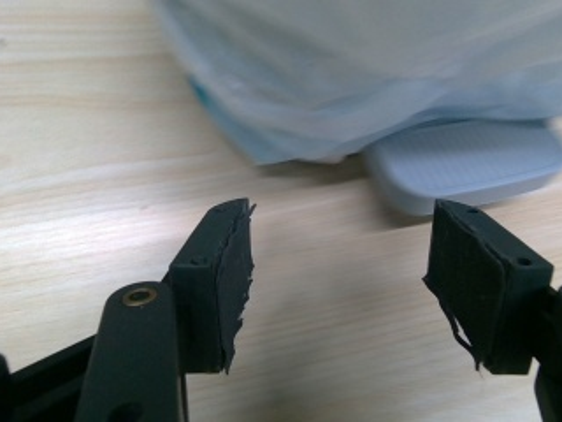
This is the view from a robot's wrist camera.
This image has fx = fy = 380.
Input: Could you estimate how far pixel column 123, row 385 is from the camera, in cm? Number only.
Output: 4.9
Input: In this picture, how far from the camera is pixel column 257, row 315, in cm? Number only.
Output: 12.3
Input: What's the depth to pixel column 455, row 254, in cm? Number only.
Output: 8.4
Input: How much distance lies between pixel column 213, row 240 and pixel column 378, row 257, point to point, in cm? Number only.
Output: 7.8
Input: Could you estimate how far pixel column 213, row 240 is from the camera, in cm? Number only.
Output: 7.8
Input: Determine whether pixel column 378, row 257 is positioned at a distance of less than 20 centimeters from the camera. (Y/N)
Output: Y
